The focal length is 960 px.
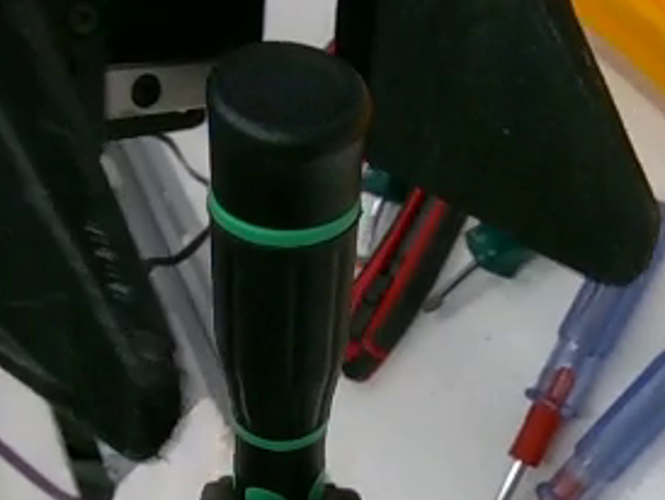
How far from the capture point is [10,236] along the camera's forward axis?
0.342 ft

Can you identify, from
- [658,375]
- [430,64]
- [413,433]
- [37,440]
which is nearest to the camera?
[430,64]

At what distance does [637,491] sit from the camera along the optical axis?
1.198ft

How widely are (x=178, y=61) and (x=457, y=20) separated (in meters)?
0.053

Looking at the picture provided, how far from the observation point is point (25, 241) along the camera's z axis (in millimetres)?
102

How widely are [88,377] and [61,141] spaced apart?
2.5cm

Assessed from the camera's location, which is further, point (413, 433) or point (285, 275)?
point (413, 433)

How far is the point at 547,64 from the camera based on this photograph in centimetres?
14.8

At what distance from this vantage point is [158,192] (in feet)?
2.117

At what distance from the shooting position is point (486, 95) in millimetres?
159

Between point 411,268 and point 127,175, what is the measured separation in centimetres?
28.7

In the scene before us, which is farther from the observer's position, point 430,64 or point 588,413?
point 588,413

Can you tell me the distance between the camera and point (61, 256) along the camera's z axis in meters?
0.097

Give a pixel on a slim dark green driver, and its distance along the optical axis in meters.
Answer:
(285, 253), 0.094 meters

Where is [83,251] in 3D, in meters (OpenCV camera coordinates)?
(-0.025, 0.000, 0.095)

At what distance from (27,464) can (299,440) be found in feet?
1.842

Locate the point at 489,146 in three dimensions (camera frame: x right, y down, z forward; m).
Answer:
(0.026, -0.017, 0.161)

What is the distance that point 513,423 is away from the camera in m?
0.410
